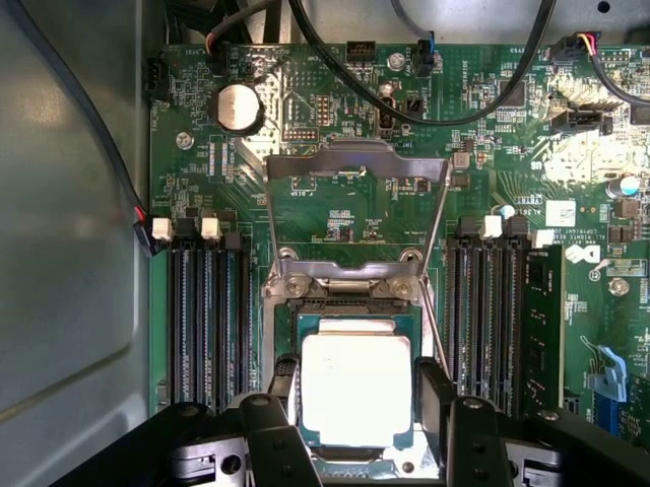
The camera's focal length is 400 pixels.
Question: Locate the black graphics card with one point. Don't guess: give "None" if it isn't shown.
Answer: None

Question: Between the green motherboard at (345,218) and the point at (84,90), which is further from where the shot was taken? Don't guess: give "None" if it isn't shown.
Answer: green motherboard at (345,218)

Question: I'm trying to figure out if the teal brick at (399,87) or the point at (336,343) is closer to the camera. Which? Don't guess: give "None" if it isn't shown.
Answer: None

Question: camera to the cpu distance pls
Give it in centimeters. Digits only. Don't guess: give "None" if it isn't shown.
Answer: 14.3

